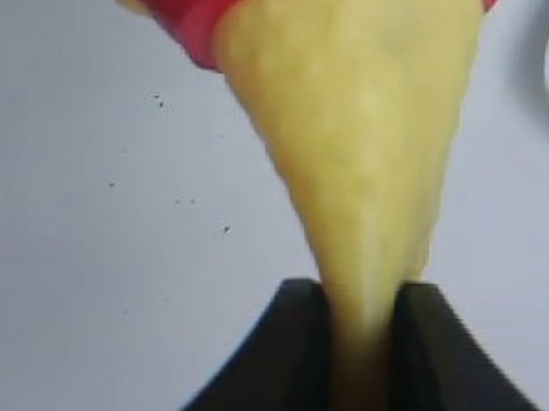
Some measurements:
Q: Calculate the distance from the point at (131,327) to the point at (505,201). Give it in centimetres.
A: 15.9 centimetres
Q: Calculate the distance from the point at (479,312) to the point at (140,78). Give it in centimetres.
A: 17.5 centimetres
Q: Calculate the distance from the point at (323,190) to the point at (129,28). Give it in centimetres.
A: 30.6 centimetres
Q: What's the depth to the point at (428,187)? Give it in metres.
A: 0.120 metres
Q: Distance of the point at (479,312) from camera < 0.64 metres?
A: Yes
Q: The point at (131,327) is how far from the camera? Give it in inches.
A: 14.4 inches
